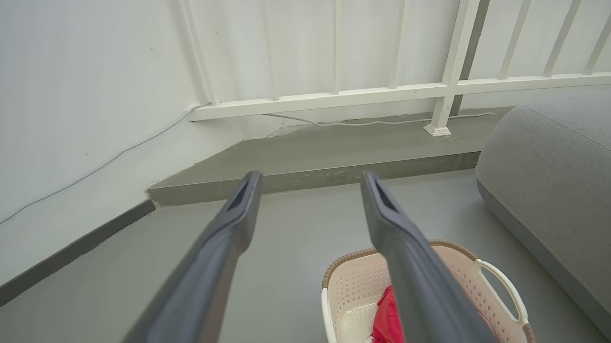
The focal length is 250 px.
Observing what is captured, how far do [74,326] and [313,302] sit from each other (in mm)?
514

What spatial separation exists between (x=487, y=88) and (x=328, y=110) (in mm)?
551

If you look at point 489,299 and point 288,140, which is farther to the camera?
point 288,140

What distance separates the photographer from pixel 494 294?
38.9cm

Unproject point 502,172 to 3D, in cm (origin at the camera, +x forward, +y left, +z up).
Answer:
(56.1, -45.4, -0.1)

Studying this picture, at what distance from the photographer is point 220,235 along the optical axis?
7.8 centimetres

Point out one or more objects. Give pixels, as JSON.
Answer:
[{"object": "basket", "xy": [468, 287]}]

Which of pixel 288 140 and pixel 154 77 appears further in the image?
pixel 288 140

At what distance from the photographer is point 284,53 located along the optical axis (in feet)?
2.879

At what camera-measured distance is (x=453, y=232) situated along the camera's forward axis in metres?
0.640

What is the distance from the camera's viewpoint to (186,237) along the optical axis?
67.9cm

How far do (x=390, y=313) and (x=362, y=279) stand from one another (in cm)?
7.1

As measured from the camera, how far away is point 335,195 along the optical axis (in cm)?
77.6

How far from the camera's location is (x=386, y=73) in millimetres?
963

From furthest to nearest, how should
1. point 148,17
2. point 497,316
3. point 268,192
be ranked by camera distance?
point 268,192 > point 148,17 > point 497,316

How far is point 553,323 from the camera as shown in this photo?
17.80 inches

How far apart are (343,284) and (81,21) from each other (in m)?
0.755

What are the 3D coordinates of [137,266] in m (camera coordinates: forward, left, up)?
(0.610, 0.423, -0.241)
